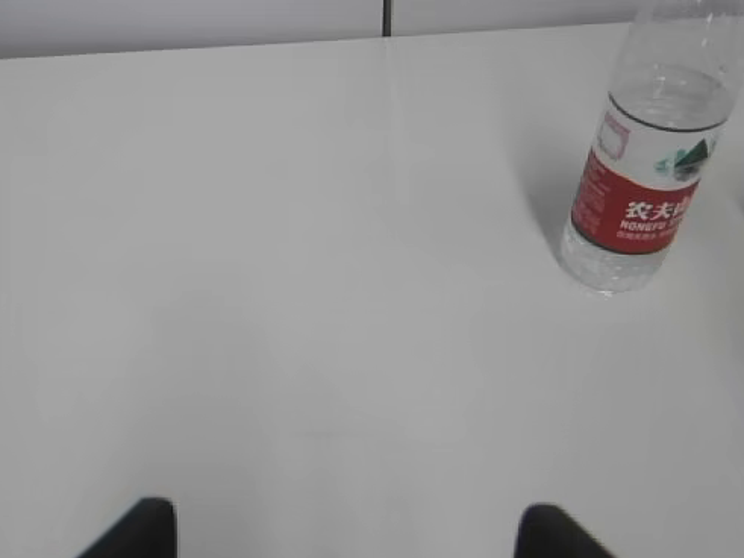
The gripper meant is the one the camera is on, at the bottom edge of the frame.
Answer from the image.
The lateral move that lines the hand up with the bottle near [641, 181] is 15.7 centimeters to the right.
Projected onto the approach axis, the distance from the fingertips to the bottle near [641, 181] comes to 30.2 centimeters.
